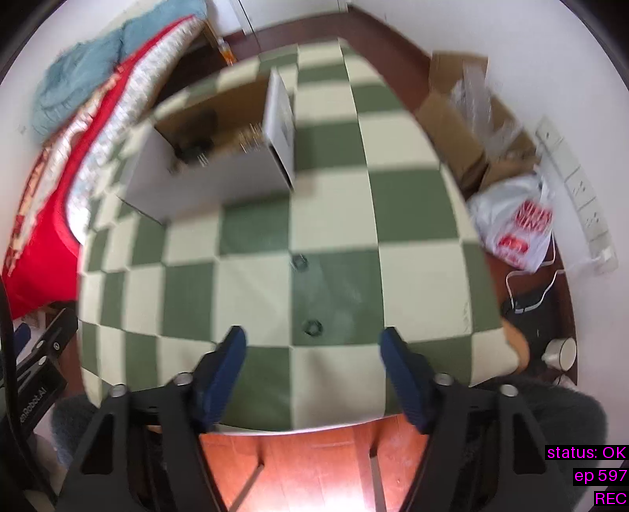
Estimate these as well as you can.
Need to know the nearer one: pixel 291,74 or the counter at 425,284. the counter at 425,284
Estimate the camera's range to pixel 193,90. around 0.329 meters
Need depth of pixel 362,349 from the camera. around 0.173 meters
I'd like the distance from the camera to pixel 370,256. around 0.190 meters
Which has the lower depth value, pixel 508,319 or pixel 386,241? pixel 386,241
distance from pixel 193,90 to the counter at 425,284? around 0.497 meters
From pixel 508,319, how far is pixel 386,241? around 0.569 meters
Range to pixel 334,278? around 0.191 meters
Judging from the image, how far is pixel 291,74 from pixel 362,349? around 0.370 meters
